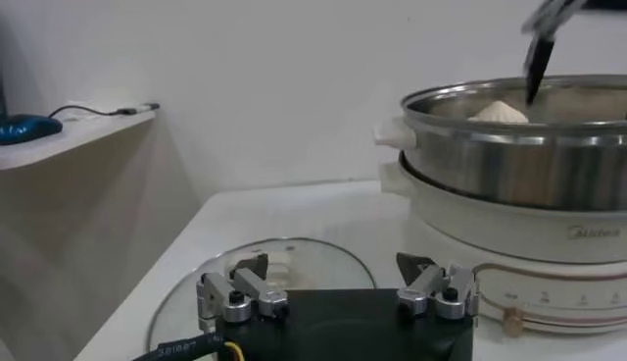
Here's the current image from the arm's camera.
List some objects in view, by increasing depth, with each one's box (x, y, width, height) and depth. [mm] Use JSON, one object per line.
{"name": "stainless steel steamer pot", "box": [402, 76, 225, 135], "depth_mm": 247}
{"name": "white electric cooker", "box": [380, 156, 247, 180], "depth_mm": 294}
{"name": "glass pot lid", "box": [146, 238, 230, 112], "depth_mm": 392}
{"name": "blue computer mouse", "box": [0, 115, 63, 30], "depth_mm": 478}
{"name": "white wall shelf", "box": [0, 112, 156, 59], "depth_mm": 532}

